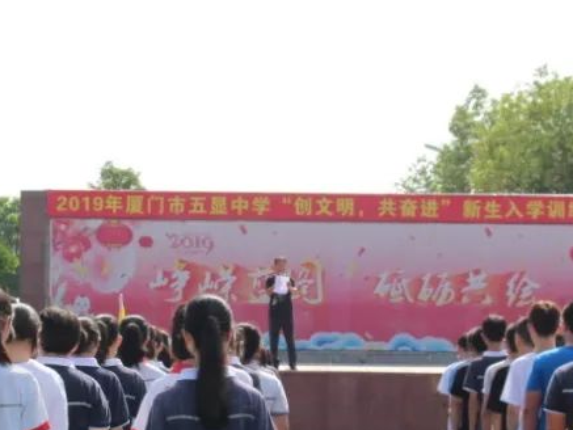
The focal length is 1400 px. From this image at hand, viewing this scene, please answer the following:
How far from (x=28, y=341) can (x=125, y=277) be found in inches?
891

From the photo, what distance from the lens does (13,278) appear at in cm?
7677

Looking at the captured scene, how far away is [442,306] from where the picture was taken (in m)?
30.1

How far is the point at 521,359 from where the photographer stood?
32.4 feet

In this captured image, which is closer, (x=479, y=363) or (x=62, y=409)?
(x=62, y=409)

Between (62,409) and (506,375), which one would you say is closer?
(62,409)

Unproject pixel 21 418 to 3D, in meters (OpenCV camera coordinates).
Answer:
(-1.10, 0.85, 5.74)

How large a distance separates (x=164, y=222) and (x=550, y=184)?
1218 inches

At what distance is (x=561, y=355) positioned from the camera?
8.68 m

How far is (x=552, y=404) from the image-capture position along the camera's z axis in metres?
7.61

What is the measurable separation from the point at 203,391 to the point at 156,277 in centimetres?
2374

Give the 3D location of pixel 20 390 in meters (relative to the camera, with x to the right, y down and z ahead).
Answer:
(-1.11, 0.73, 5.74)

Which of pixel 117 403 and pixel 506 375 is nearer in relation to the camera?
pixel 117 403

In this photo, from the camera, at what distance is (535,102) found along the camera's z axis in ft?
190

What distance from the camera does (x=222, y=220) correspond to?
29.6m

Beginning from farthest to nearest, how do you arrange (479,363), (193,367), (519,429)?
1. (479,363)
2. (519,429)
3. (193,367)

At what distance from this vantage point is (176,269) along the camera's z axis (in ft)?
96.5

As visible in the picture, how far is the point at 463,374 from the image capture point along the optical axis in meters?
13.3

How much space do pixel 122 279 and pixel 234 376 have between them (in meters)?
23.3

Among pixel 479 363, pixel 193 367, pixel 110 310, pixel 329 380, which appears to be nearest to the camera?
pixel 193 367

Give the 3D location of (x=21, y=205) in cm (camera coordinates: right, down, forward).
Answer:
(-544, -21, 2849)

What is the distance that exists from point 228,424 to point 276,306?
1660 centimetres

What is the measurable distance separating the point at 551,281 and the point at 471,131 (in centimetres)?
4275
